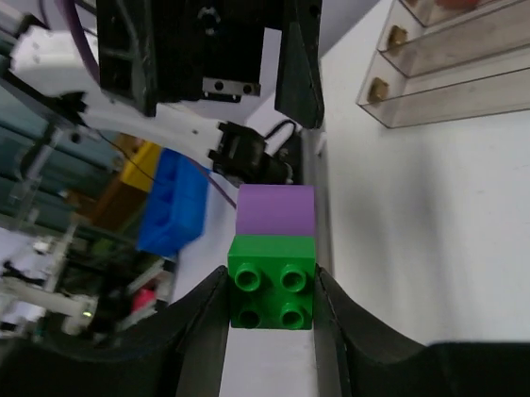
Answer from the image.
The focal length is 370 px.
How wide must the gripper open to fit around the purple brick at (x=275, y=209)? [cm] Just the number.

3

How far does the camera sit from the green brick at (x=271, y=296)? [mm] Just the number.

135

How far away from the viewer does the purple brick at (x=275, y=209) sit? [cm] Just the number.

15

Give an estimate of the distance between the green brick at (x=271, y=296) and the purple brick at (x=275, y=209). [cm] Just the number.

4

